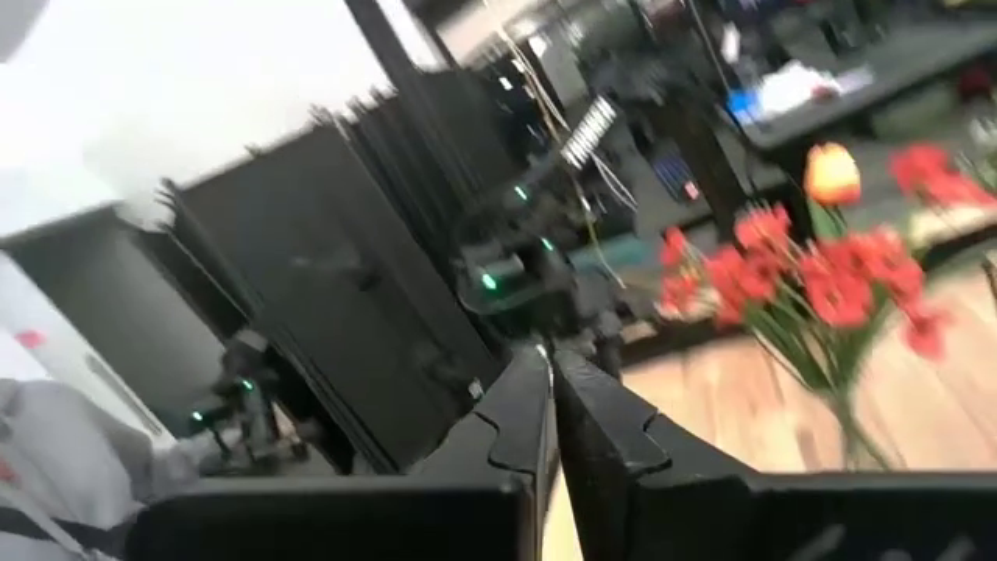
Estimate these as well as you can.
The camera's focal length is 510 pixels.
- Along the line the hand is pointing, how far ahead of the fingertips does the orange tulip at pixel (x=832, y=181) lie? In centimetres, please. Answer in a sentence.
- Projected onto the approach axis, the distance from the fingertips to the orange tulip at pixel (x=832, y=181) comes to 30.5 centimeters.
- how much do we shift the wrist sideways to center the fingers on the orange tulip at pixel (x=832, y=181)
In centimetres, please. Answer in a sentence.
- Compared with the fingertips, the orange tulip at pixel (x=832, y=181) sits off to the side by 24.5 centimeters right.
